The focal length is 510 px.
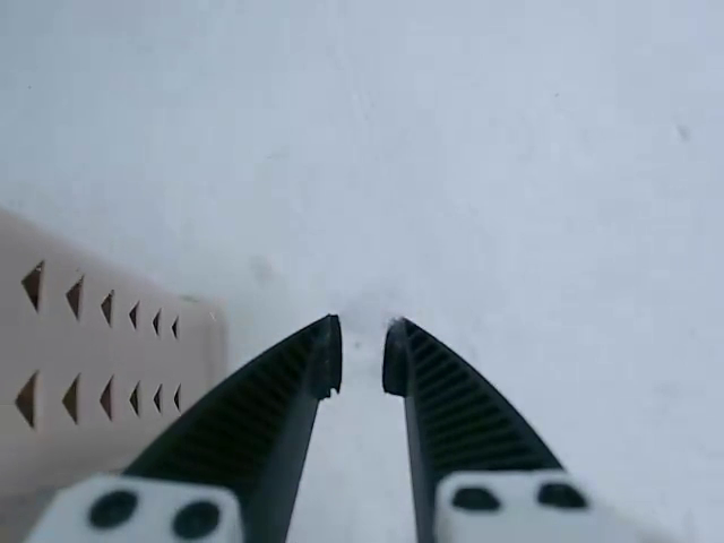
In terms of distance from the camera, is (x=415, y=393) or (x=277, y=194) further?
(x=277, y=194)

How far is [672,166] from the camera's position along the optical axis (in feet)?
0.79

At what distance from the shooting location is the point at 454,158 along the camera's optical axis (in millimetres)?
252

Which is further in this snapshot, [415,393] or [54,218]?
[54,218]

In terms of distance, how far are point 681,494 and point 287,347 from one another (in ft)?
0.62

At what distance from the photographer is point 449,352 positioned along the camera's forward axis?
0.12 metres

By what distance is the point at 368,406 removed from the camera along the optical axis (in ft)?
0.76

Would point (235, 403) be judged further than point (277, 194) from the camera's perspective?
No

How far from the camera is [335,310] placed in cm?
24.3

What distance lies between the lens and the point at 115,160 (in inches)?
10.64

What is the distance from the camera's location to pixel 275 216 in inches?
10.05

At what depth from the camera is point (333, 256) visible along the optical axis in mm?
248

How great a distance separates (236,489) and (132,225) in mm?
216

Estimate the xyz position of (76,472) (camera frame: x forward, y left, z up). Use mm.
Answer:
(139, 81, -55)

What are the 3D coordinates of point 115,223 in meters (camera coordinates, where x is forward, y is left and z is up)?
(0.263, 0.132, 0.025)

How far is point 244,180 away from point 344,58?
3.27 inches

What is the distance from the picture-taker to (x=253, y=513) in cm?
7.9

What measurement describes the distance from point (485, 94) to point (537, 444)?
20.8cm

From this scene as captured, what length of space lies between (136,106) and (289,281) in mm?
130

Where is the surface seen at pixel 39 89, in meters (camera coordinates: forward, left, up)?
(0.283, 0.185, 0.101)

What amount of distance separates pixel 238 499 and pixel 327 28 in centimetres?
25.5
